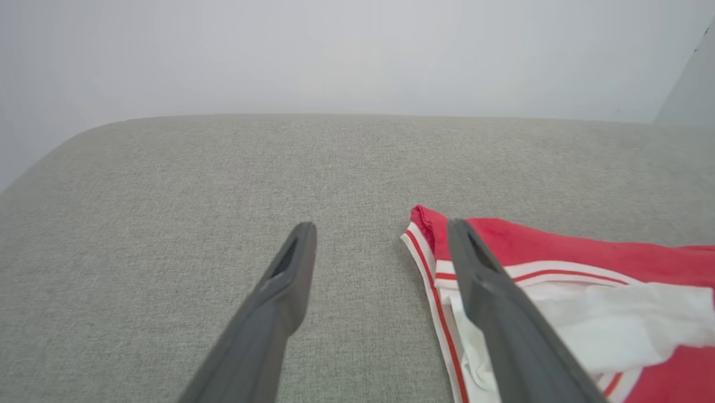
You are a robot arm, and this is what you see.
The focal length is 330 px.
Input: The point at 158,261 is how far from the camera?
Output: About 24.1 cm
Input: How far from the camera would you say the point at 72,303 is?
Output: About 21.9 cm
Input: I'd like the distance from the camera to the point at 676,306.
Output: About 15.3 cm
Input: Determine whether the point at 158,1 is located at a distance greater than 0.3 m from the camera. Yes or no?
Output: Yes
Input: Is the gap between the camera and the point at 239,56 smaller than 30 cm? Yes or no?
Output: No
